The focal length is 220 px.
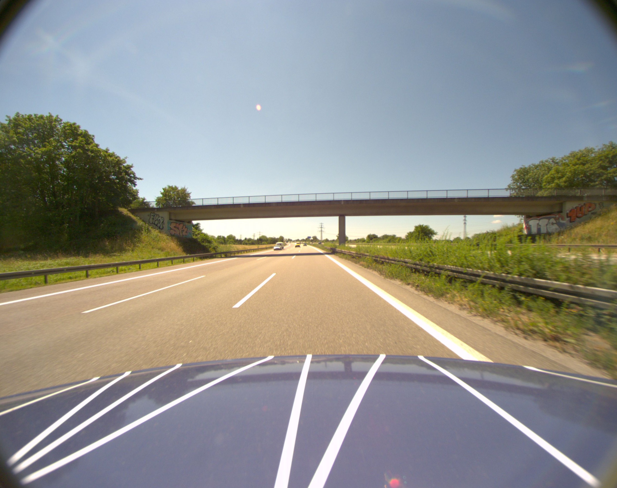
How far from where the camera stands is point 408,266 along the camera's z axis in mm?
8010

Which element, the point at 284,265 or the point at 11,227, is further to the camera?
the point at 11,227

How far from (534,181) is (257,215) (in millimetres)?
56182

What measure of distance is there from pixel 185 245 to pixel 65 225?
1349 centimetres

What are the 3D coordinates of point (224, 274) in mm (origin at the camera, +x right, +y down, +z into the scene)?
(-5068, 1646, 12843)

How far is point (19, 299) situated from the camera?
7.99 metres

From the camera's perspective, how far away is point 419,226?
52.4 meters

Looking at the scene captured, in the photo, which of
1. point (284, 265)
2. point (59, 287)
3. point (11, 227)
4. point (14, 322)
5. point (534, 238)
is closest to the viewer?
point (14, 322)

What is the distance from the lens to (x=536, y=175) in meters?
40.0

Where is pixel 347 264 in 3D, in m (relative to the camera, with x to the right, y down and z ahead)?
(2.71, 1.30, 15.60)

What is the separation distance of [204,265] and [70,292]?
10408 mm

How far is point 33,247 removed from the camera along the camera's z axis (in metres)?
24.4

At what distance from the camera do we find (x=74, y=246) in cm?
2489

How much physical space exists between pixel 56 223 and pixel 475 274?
147 feet

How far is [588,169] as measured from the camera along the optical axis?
109ft

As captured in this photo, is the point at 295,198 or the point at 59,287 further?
the point at 295,198

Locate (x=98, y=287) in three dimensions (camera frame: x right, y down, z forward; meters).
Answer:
(-9.73, 1.88, 9.96)

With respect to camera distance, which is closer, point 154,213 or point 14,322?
point 14,322

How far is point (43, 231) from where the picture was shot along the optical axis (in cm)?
2585

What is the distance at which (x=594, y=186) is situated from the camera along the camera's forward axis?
103 ft

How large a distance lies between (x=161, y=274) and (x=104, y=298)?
7.08 meters

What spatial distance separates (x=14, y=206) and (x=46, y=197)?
504 cm

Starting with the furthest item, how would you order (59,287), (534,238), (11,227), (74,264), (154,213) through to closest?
(154,213) → (534,238) → (11,227) → (74,264) → (59,287)
